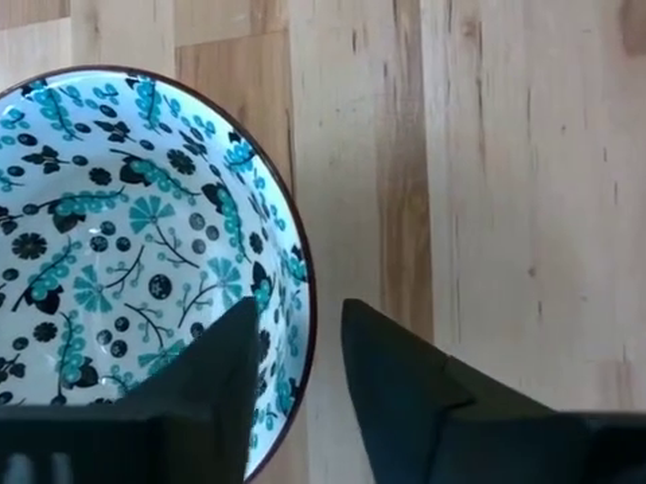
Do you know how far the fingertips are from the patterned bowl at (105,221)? 8.1 centimetres
